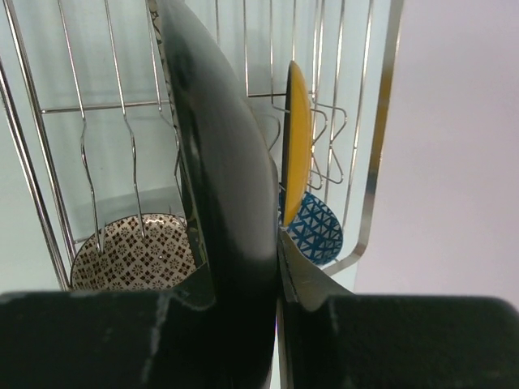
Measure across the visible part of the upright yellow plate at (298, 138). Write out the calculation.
Real size ~ 12.2 cm
Opposite edges: (294, 218), (301, 70)
Apparent size = sqrt((301 - 294)**2 + (218 - 70)**2) = 148 px
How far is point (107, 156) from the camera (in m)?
0.28
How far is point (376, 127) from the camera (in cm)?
33.4
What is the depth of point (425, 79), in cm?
43.4
